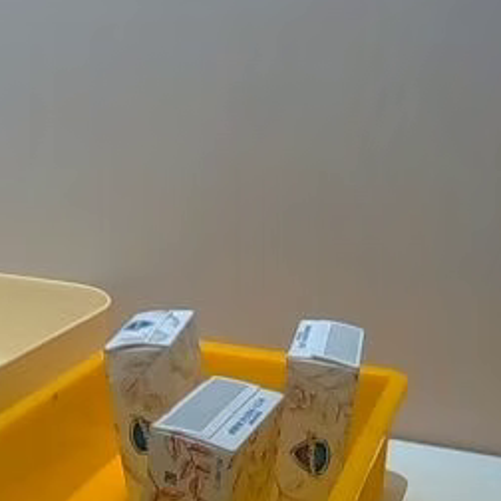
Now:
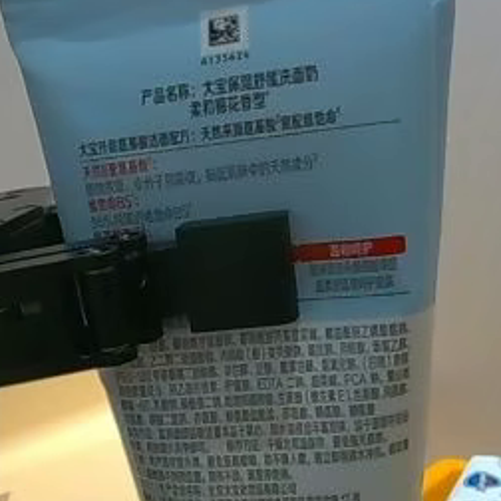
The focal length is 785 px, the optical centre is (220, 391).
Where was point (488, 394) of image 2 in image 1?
[162, 285]
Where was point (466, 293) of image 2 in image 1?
[127, 200]
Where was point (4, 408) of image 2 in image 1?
out of view
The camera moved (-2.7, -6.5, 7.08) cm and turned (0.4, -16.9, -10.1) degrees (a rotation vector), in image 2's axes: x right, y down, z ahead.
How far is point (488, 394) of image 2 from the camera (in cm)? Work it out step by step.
Same point in image 1: (162, 285)
Lens distortion: small
Corrected for the turn = (162, 285) rotated by (-0.4, 16.9, 10.1) degrees = (415, 300)
Parallax in y = 300 - 394 = -94 px
Pixels from centre = 300 - 391 = -91 px
Depth = (focal length · move down - pixels from centre · move ahead) / parallax = (785 · (-6.5) - (-91) · 7.08) / (-94) = (-5102.5 - (-644.28)) / (-94) = -4458.22 / (-94) = 47.4 cm
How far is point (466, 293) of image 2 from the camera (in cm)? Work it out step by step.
Same point in image 1: (127, 200)
Lens distortion: small
Corrected for the turn = (127, 200) rotated by (-0.4, 16.9, 10.1) degrees = (395, 210)
Parallax in y = 210 - 293 = -83 px
Pixels from centre = 210 - 391 = -181 px
Depth = (focal length · move down - pixels from centre · move ahead) / parallax = (785 · (-6.5) - (-181) · 7.08) / (-83) = (-5102.5 - (-1281.48)) / (-83) = -3821.02 / (-83) = 46.0 cm
